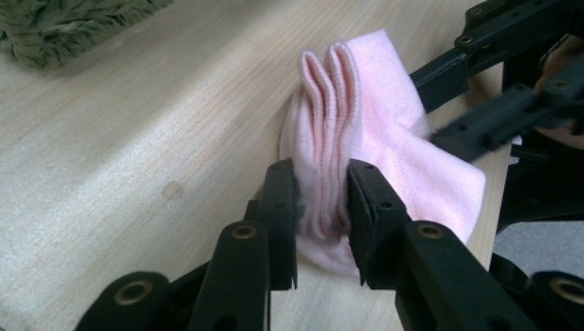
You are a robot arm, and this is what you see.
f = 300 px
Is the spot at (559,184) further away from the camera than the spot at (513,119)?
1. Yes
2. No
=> 1.
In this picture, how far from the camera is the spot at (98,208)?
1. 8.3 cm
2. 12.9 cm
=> 1.
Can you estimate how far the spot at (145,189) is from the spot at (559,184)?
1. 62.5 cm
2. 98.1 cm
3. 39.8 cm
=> 3.
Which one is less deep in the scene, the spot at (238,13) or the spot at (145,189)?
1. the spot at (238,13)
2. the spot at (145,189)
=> 2.
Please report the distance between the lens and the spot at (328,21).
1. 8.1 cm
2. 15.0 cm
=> 2.
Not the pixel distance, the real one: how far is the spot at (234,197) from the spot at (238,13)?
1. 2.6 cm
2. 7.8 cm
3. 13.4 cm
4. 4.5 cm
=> 2.
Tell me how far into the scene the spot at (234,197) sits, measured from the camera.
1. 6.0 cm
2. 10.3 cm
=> 2.
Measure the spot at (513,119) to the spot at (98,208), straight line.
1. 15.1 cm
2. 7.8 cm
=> 1.
